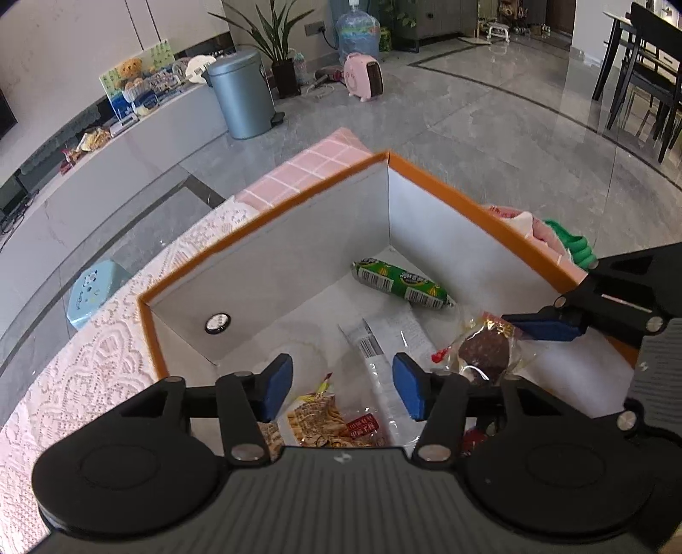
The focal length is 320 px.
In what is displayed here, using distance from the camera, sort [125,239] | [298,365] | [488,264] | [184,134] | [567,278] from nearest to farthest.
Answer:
[567,278]
[488,264]
[298,365]
[125,239]
[184,134]

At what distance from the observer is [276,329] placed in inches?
10.70

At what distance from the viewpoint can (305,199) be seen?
0.211 meters

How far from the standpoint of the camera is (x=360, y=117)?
131.9cm

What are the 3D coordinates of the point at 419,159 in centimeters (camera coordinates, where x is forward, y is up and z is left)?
(108.9, 47.5, -28.5)

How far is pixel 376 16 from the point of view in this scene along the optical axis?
1748 millimetres

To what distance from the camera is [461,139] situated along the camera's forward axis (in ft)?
3.742

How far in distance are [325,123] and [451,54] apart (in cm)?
152.3

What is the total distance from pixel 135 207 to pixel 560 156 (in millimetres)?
1880

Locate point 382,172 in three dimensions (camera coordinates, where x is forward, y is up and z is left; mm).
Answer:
(240, 91, -31)

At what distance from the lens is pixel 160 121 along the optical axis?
1130 mm

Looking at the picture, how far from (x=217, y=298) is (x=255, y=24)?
1.898m

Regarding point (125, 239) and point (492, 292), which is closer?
point (492, 292)

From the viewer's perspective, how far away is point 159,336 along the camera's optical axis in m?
0.173

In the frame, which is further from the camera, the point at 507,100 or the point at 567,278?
the point at 507,100

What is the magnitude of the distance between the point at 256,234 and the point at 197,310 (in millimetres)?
70

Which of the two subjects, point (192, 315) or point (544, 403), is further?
point (192, 315)

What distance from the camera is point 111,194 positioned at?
3.747 feet

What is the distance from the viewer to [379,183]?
24.7cm

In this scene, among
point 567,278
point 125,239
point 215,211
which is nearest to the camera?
point 567,278

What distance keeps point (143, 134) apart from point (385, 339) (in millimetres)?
1454

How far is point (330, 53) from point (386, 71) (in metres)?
0.479

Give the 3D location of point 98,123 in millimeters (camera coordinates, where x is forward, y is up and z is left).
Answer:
(1088, 828, 1231)
